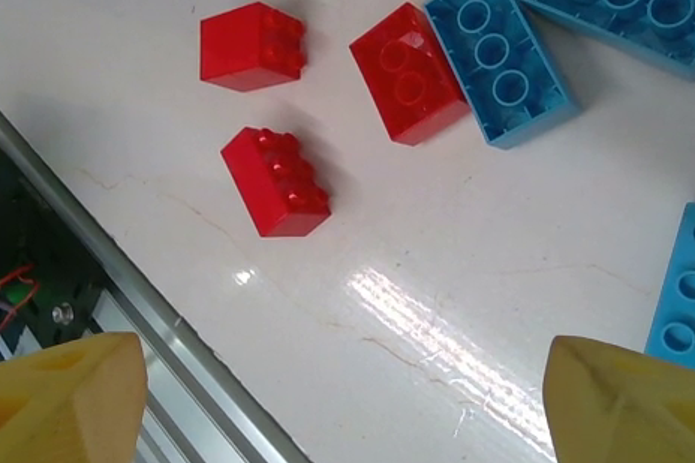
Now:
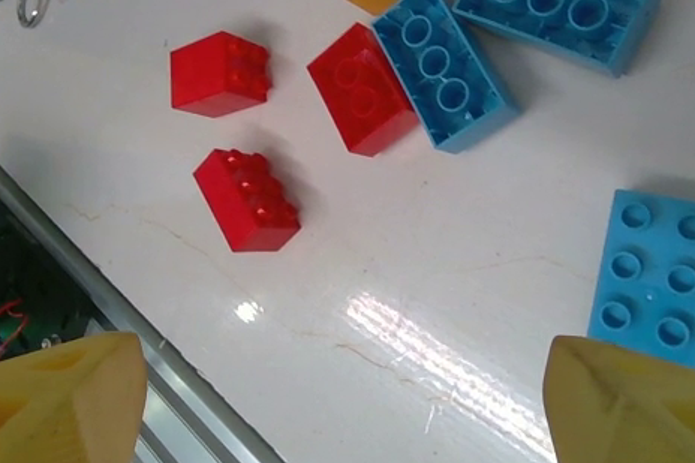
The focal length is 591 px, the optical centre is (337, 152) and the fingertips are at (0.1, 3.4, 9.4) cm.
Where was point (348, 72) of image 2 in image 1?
[394, 55]
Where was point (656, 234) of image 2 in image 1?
out of view
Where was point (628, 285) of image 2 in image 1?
out of view
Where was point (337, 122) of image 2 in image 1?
[380, 107]
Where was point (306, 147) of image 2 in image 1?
[341, 130]
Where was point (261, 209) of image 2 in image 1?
[293, 193]
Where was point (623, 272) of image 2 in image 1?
[690, 292]
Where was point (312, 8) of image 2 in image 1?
out of view
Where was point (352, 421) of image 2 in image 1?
[376, 418]
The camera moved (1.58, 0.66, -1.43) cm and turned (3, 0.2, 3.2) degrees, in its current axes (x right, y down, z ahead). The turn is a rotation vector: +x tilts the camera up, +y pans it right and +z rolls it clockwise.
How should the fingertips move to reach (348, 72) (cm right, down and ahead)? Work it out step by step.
In image 1: (394, 55)
Lens distortion: small
With the camera's turn undone = (394, 55) rotated by (-3, -0.2, -3.2) degrees = (387, 84)
Disparity in x = 387 − 348 = 39 px
Pixels from centre = 387 − 337 = 50 px
Depth = (focal length × move right − pixels from centre × move ahead) ÷ disparity = (591 × 1.58 − 50 × (-1.43)) ÷ 39 = (933.78 − (-71.5)) ÷ 39 = 1005.28 ÷ 39 = 25.8 cm
Right of the camera = (x − centre x) × depth ÷ focal length = (348 − 337) × 25.8 ÷ 591 = 0.5 cm
Down from the camera = (y − centre y) × depth ÷ focal length = (72 − 152) × 25.8 ÷ 591 = -3.5 cm
Offset = (right, down, depth) − fingertips = (0.5, -3.5, 25.8) − (0.1, 3.4, 9.4) = (0.4, -6.9, 16.4) cm
Between the fingers? no
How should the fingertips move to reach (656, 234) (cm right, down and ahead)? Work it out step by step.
In image 1: out of view, so can't triangulate
Depth ≈ 18.2 cm
Right of the camera ≈ 10.0 cm
Down from the camera ≈ 2.5 cm
Offset = (right, down, depth) − fingertips = (10.0, 2.5, 18.2) − (0.1, 3.4, 9.4) = (9.9, -0.9, 8.8) cm
Between the fingers? no
